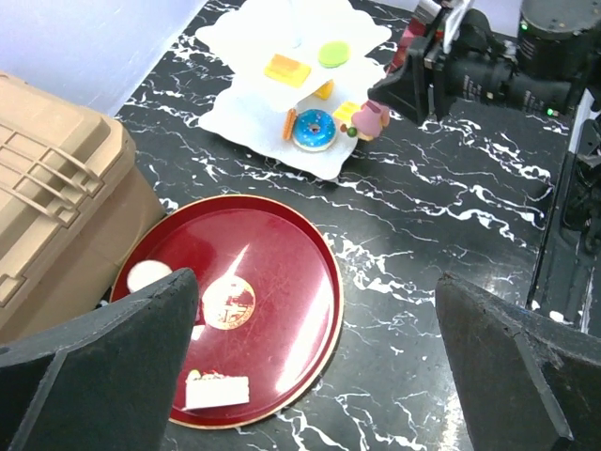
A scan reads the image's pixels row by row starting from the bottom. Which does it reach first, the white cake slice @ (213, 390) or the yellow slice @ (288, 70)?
the white cake slice

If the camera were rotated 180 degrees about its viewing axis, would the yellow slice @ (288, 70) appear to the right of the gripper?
yes

